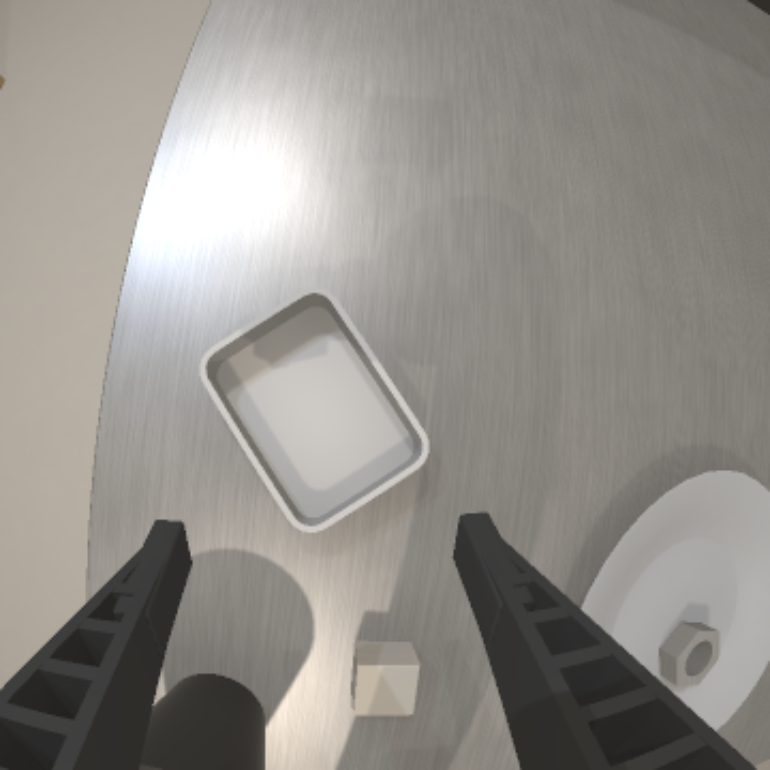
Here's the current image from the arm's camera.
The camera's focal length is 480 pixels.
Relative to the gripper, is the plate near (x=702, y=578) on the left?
No.
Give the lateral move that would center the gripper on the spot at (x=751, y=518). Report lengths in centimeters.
Right by 28.3 centimeters.
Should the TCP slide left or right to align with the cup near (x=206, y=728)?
Left.
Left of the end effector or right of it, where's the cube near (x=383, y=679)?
Right.
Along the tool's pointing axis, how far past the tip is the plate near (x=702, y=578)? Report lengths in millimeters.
~62 millimeters.
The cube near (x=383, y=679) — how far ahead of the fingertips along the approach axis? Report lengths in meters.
~0.037 meters.
